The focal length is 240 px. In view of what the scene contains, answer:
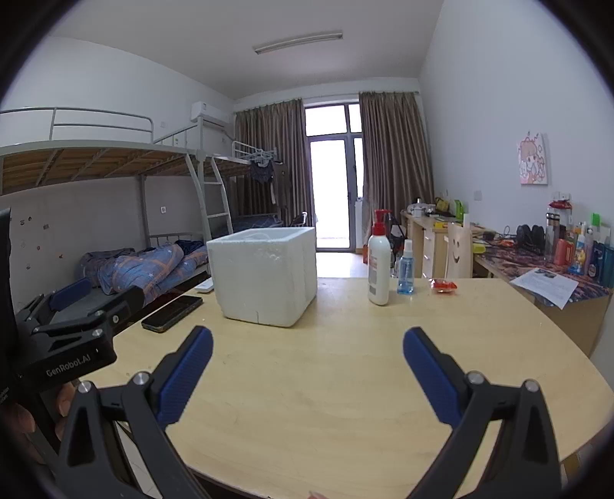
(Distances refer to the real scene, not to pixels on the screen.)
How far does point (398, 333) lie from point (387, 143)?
365.7 cm

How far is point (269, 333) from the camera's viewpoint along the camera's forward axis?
40.7 cm

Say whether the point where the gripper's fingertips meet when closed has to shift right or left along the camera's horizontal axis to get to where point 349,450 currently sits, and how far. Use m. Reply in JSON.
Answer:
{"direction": "right", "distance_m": 0.040}

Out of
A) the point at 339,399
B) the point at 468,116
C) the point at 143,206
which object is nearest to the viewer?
the point at 339,399

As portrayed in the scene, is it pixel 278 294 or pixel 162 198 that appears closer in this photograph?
pixel 278 294

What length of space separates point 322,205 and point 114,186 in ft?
10.462

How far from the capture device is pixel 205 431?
194 millimetres

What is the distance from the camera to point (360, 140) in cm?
350.0

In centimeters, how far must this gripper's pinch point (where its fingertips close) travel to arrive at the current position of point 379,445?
17.2

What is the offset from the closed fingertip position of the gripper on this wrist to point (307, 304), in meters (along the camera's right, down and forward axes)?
(-0.001, 0.055, 0.365)

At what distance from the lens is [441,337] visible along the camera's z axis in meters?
0.344

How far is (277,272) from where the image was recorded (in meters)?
0.396

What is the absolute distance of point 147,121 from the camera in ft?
6.586

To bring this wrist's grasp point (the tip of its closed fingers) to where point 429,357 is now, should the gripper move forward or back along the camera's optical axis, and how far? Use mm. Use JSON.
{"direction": "back", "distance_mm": 46}

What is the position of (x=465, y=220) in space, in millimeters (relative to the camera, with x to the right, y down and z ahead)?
(1251, -328, 1546)

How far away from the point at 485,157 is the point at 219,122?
3.765 metres

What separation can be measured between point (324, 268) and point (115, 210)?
2.727 meters

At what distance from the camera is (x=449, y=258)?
3.693 feet

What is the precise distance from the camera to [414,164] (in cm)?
320.9

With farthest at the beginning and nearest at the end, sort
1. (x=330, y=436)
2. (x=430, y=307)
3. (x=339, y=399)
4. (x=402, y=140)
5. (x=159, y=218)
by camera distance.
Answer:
(x=402, y=140) → (x=159, y=218) → (x=430, y=307) → (x=339, y=399) → (x=330, y=436)

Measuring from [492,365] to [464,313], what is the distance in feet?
0.581

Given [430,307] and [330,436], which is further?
[430,307]

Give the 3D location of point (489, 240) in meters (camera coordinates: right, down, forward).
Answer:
(1.019, -0.118, 1.027)

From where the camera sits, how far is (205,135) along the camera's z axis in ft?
10.275

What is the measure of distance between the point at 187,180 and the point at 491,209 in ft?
11.871

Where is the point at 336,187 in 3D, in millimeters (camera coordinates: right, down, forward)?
(492, -1252, 3840)

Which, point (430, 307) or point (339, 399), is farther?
point (430, 307)
